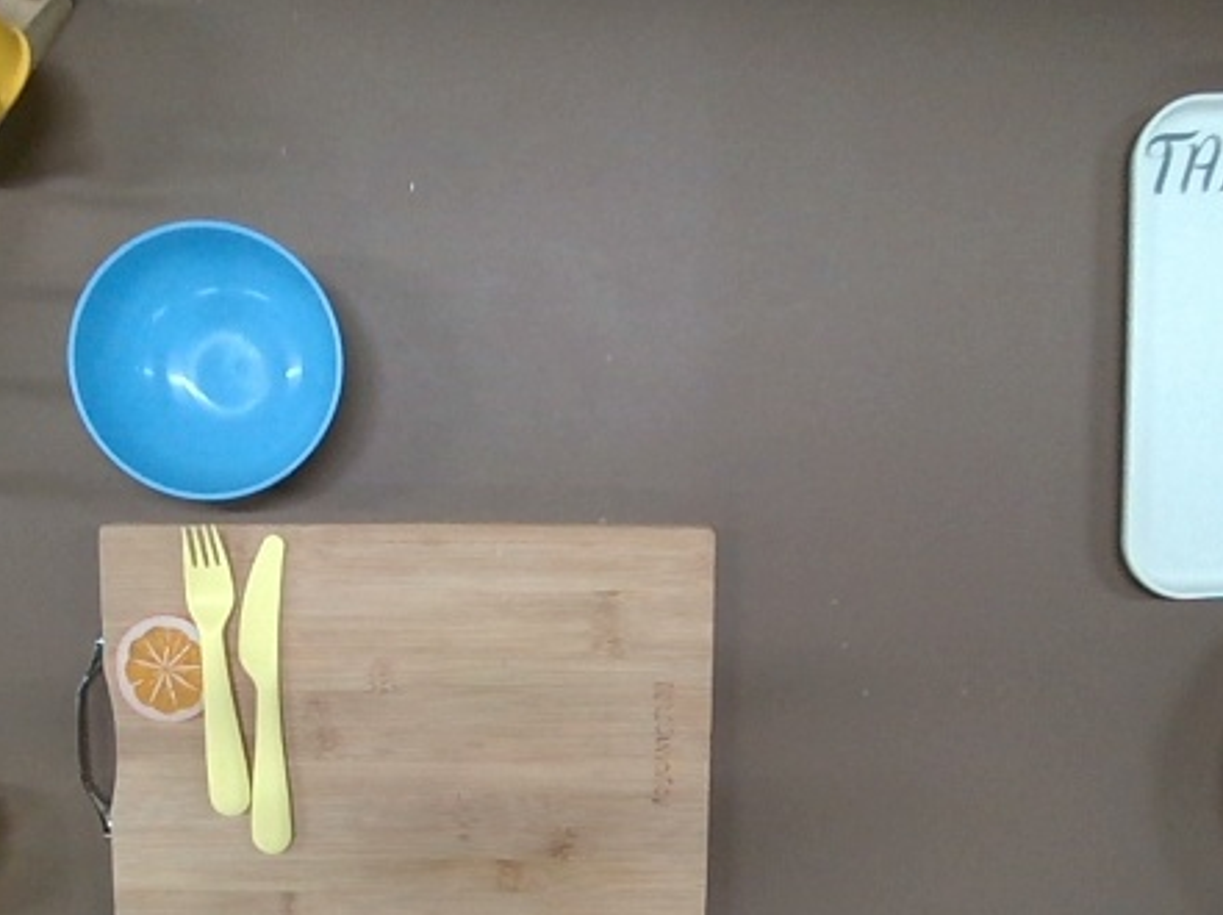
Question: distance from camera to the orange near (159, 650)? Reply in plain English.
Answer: It's 573 mm away.

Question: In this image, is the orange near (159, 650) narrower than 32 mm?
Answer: nope

